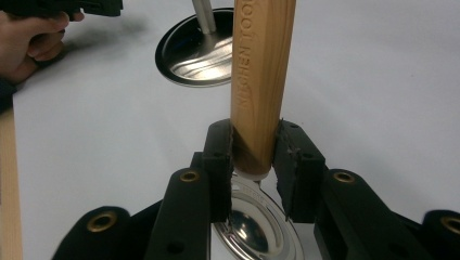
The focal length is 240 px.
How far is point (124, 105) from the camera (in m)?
0.26
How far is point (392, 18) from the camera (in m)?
0.26
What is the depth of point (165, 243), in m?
0.05
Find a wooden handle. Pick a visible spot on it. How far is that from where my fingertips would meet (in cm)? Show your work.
Where the fingertips would meet: pixel (248, 143), depth ≈ 11.2 cm
Wooden handle: pixel (264, 16), depth ≈ 7.6 cm
Forward = object depth − fingertip depth = 7.6 − 11.2 = -3.6 cm
Right of the fingertips ≈ 0.2 cm
Down from the fingertips ≈ -4.3 cm
Distance = √(forward² + right² + down²) = √((-3.6)² + 0.2² + (-4.3)²) = 5.6 cm
